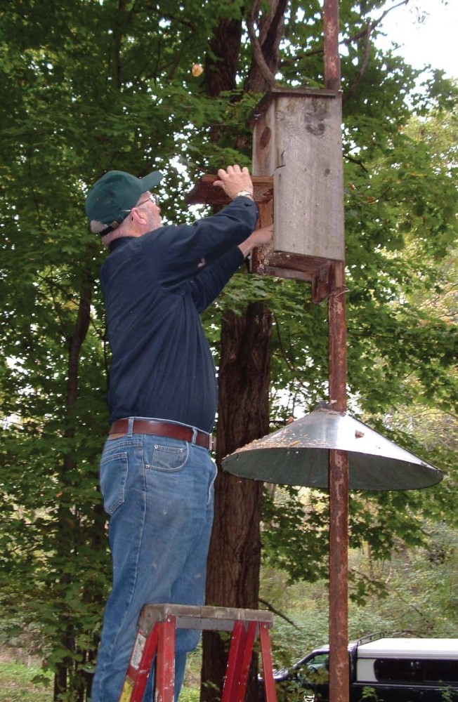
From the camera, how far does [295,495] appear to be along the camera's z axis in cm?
889

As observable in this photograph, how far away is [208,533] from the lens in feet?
8.69

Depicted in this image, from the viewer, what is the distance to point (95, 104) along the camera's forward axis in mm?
6906

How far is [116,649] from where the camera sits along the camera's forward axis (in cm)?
239

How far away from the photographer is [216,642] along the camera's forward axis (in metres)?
6.95

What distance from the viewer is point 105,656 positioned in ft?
7.91

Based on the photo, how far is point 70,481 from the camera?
695 cm

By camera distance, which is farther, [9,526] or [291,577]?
[291,577]

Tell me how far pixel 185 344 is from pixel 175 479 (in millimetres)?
485

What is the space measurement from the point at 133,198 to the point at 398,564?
2063 centimetres

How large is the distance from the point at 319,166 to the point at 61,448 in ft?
14.1

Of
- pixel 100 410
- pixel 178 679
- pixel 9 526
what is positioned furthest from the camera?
pixel 100 410

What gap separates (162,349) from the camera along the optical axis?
2.65 m

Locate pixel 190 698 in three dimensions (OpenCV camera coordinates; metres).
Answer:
(-0.79, 7.15, 15.73)

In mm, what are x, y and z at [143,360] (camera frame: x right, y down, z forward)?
(-294, 33, 2635)

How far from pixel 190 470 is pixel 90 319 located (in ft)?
20.4

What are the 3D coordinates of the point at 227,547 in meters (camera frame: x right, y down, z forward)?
(-0.02, 1.82, 7.09)

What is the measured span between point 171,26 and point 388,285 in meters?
3.80

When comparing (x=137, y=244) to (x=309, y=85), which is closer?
(x=137, y=244)

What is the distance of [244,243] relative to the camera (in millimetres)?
3332

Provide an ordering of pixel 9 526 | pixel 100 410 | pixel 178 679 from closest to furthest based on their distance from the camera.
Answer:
pixel 178 679
pixel 9 526
pixel 100 410

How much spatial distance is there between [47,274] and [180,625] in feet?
21.5
